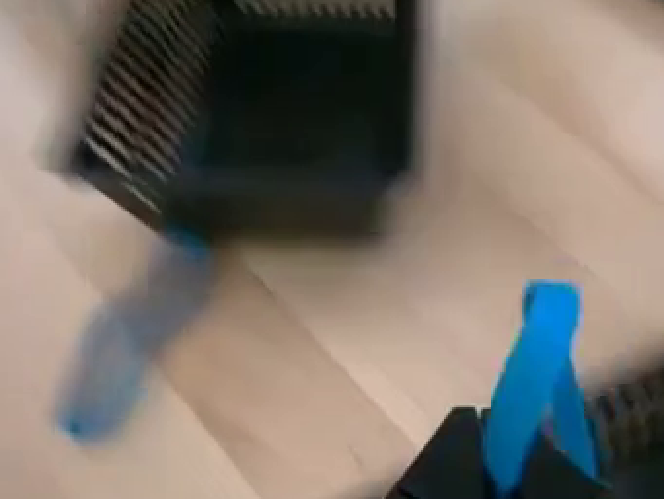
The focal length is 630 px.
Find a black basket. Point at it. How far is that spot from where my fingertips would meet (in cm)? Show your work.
Where the fingertips would meet: at (487, 438), depth ~ 10.9 cm
Black basket: at (248, 121), depth ~ 27.0 cm
Forward = object depth - fingertip depth = 27.0 - 10.9 = 16.1 cm
Right of the fingertips ~ -8.7 cm
Down from the fingertips ~ -10.8 cm
Total distance = sqrt(forward**2 + right**2 + down**2) = sqrt(16.1**2 + (-8.7)**2 + (-10.8)**2) = 21.2 cm
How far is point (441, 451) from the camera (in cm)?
8.6
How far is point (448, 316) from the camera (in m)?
0.231
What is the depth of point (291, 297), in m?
0.234
